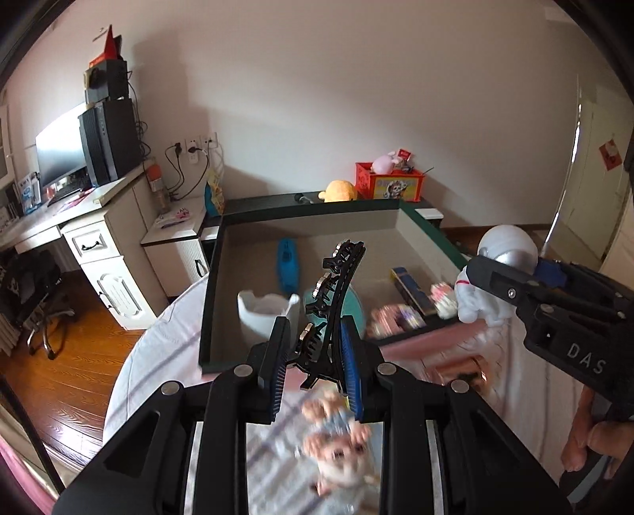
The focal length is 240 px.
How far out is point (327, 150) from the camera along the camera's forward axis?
3.907 ft

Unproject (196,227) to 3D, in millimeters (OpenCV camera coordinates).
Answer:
(-492, -140, 954)

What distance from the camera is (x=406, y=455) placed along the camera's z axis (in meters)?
0.041

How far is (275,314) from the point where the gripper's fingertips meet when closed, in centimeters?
7.2

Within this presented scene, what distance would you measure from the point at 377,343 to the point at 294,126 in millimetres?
1183

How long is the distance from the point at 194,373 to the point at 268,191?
3.894 ft

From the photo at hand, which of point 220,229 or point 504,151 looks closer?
point 220,229

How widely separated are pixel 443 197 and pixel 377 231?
1.410 metres

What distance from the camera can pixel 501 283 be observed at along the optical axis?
98mm

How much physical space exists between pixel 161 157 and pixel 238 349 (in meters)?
1.237

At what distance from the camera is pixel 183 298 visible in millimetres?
273

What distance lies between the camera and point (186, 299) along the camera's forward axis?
0.889 ft

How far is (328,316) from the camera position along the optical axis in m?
0.115

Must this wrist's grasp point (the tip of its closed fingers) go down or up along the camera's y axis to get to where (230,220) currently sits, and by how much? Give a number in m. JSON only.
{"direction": "up", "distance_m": 0.091}

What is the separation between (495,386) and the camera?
16.7cm

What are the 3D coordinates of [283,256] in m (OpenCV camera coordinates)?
(-0.036, -0.006, 0.313)

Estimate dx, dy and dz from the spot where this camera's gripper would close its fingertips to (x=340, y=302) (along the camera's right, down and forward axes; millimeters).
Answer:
(15, -14, -11)

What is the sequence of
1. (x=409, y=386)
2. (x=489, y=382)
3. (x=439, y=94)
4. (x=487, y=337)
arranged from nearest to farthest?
(x=409, y=386) < (x=489, y=382) < (x=487, y=337) < (x=439, y=94)

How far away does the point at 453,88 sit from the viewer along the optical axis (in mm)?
1023

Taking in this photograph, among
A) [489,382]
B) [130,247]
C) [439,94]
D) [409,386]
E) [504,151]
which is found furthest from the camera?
[504,151]

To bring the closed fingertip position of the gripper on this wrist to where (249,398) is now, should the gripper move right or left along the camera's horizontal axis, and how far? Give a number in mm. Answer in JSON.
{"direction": "left", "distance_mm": 20}

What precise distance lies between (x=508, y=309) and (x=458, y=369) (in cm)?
8.1

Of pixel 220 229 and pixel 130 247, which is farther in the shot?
pixel 130 247

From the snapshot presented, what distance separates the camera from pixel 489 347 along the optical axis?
0.673ft

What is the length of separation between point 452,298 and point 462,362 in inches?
3.29

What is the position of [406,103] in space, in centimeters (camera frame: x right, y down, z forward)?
(52.5, -87.3, 107.8)

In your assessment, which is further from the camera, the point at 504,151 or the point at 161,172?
the point at 504,151
